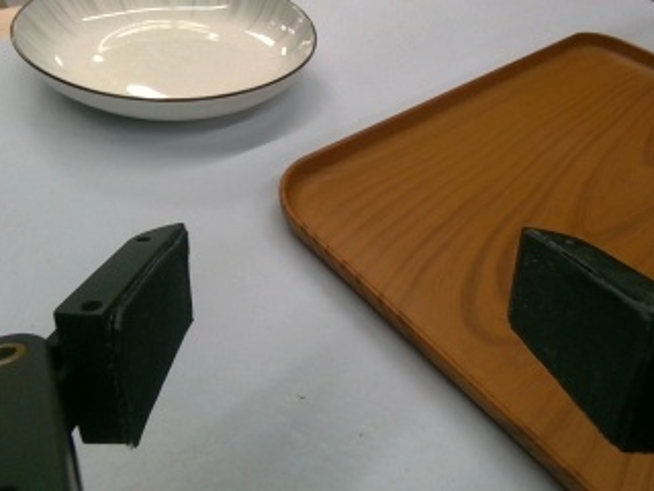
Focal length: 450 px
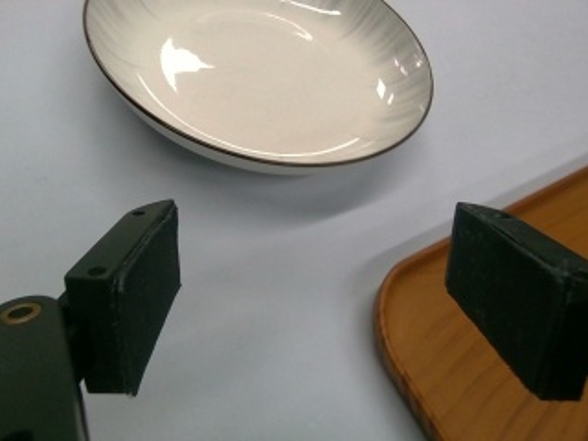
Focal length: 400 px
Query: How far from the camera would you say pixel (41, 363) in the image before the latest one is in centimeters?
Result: The camera sees pixel (41, 363) in the image before the latest one at a depth of 6.2 centimeters.
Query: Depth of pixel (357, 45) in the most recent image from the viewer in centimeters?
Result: The distance between the lens and pixel (357, 45) in the most recent image is 25.3 centimeters.
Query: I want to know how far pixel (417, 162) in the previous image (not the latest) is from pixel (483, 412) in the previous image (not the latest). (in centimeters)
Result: Pixel (417, 162) in the previous image (not the latest) and pixel (483, 412) in the previous image (not the latest) are 14.2 centimeters apart.
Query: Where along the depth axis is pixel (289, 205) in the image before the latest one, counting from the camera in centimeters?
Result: From where the picture was taken, pixel (289, 205) in the image before the latest one is about 20.4 centimeters away.
